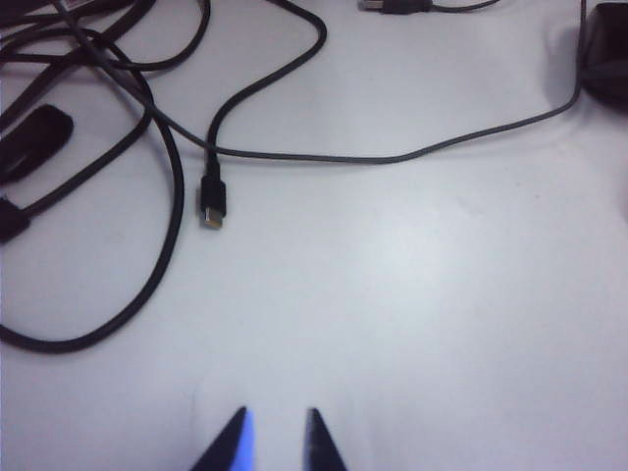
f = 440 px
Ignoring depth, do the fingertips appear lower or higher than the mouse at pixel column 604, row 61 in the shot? Lower
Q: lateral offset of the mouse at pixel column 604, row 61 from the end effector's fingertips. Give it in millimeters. Right 152 millimeters
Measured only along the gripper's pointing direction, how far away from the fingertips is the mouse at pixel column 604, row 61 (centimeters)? 18.1 centimeters
